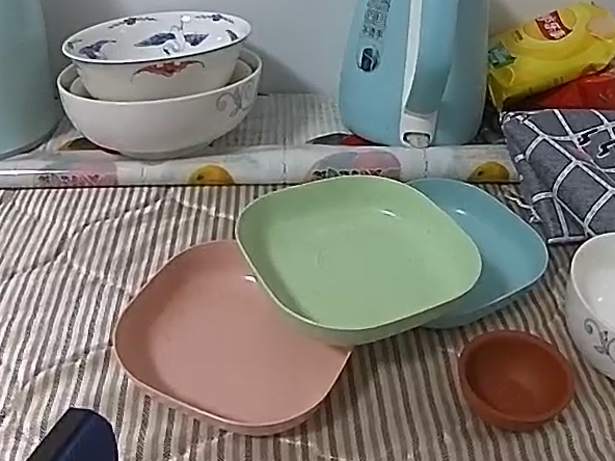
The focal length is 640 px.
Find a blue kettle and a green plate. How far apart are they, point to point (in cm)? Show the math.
Blue kettle: at (416, 56), depth ≈ 53.3 cm
Green plate: at (357, 258), depth ≈ 43.0 cm
Offset across the image ≈ 17.4 cm
Depth offset = 53.3 - 43.0 = 10.3 cm
Total distance = √(offset across the image² + depth offset²) = √(17.4² + 10.3²) = 20.2 cm
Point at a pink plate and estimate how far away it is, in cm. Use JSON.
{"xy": [202, 337], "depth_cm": 39.5}
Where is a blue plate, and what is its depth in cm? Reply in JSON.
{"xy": [513, 253], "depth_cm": 48.1}
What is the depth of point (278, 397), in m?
0.365
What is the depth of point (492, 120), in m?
0.654
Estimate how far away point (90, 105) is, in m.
0.480
